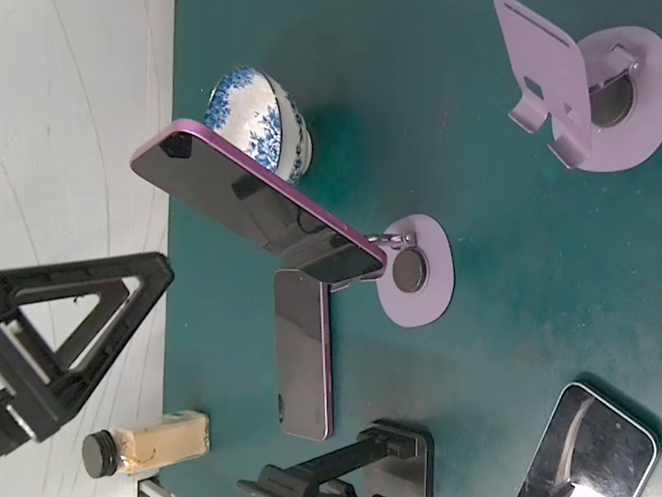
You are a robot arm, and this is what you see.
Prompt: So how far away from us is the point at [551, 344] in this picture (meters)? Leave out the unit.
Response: 0.361

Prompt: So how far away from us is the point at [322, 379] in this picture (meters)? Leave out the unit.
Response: 0.534

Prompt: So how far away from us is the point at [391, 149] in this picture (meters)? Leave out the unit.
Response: 0.487

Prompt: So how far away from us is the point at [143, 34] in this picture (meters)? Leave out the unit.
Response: 0.746

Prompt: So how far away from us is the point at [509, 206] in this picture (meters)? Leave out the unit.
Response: 0.393

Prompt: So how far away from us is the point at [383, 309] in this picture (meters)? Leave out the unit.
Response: 0.486

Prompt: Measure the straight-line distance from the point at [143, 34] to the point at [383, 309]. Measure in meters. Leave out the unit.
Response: 0.447

